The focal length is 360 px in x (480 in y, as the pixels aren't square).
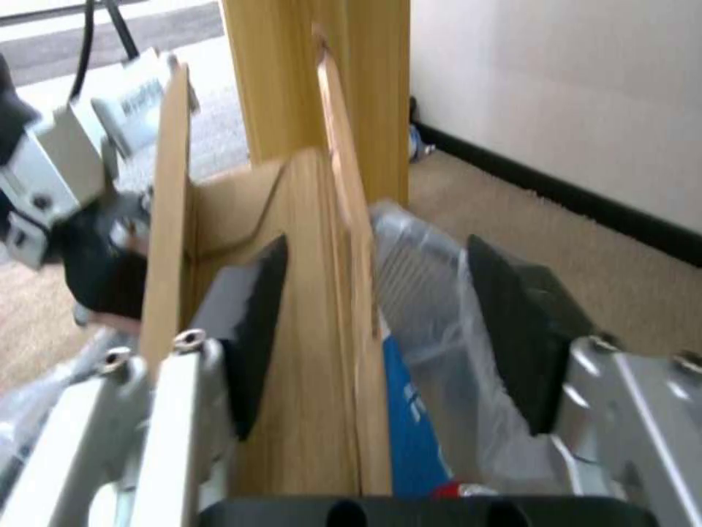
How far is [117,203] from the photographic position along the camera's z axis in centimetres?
18.6

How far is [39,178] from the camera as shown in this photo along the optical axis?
0.161 m

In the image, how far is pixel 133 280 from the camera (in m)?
0.183

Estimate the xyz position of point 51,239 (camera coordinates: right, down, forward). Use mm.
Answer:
(-148, -8, 171)

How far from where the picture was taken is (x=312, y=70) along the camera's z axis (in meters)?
0.722

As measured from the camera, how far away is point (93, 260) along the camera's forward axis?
0.173 meters

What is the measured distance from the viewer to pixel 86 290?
172 mm

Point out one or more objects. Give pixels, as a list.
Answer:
- wooden stick (352, 294)

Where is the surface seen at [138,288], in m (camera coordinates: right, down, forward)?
(-0.114, 0.010, 0.187)

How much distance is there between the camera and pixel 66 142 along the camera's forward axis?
6.60 inches

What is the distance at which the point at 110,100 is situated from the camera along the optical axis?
7.15 inches

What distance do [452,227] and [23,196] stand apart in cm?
82.8
